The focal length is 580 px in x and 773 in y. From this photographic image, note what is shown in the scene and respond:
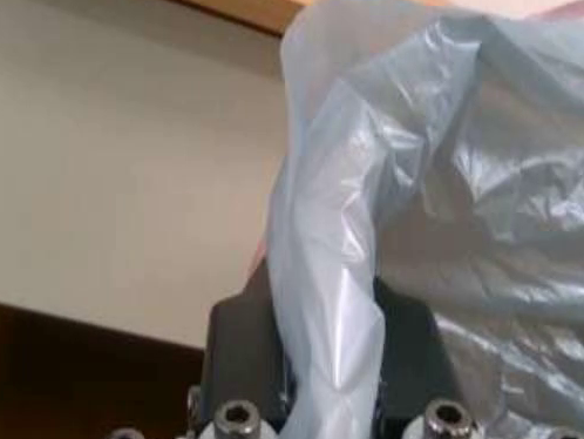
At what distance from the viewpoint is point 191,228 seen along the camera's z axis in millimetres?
312

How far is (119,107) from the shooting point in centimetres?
28.2

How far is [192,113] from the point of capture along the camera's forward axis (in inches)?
11.41

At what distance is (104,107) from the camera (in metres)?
0.281

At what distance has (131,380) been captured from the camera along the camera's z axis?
608 millimetres

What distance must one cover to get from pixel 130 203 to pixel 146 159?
0.069ft

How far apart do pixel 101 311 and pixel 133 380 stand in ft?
1.013

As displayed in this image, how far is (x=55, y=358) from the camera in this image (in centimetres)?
59.2

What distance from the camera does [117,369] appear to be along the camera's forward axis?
0.613 metres

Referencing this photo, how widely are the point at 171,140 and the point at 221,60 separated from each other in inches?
1.58

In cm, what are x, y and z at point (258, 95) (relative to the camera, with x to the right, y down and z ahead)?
(-1.7, -4.6, 29.2)

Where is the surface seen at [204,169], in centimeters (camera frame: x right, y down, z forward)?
(-4.6, -1.9, 30.1)

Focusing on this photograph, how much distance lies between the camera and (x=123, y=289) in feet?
1.046

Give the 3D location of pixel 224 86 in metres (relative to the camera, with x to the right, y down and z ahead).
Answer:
(-0.034, -0.049, 0.287)

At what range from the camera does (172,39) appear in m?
0.274

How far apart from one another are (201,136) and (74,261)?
0.291 ft

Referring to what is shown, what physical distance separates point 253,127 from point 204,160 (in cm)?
2.9

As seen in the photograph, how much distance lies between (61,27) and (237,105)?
0.286 feet
